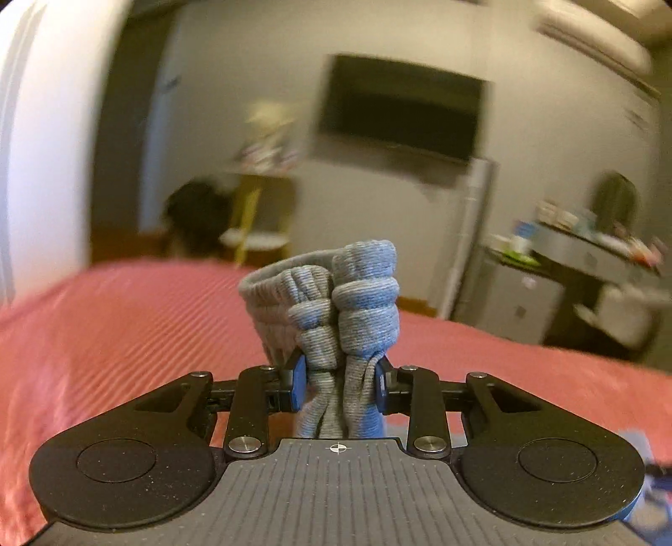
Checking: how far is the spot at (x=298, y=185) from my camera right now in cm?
198 cm from the camera.

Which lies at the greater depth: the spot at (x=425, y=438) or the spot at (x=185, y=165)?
My answer is the spot at (x=185, y=165).

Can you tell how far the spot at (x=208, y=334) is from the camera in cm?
Maybe 43 cm.

